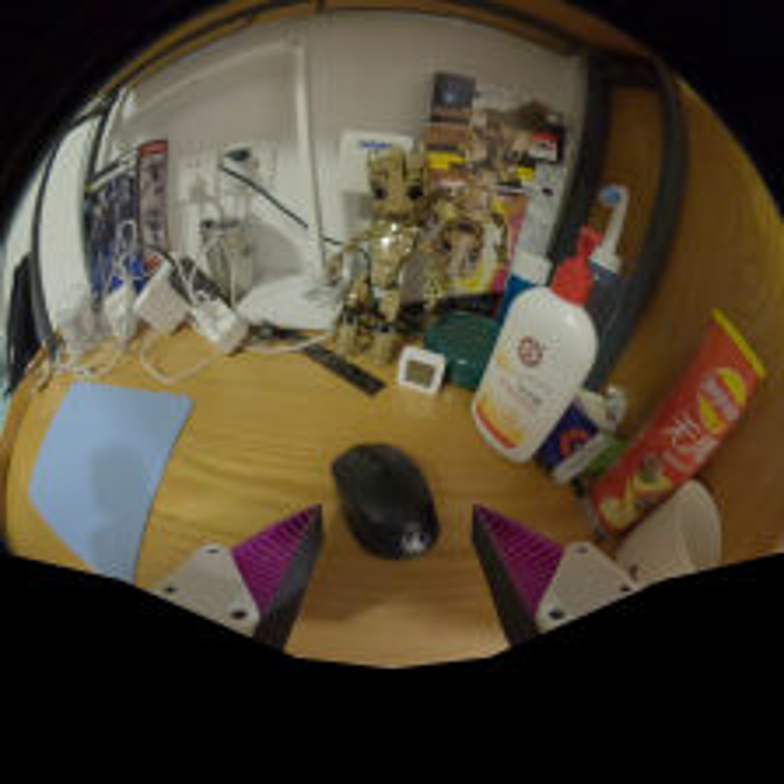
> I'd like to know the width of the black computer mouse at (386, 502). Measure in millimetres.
59
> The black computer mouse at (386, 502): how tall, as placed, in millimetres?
36
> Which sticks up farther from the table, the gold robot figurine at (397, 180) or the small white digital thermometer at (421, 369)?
gold robot figurine
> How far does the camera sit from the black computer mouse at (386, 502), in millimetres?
187
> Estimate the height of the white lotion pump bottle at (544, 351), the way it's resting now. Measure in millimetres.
174
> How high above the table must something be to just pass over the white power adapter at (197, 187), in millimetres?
211
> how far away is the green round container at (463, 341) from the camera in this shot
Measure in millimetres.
339
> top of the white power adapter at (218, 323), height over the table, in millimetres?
57
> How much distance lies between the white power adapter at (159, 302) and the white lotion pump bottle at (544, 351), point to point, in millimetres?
437
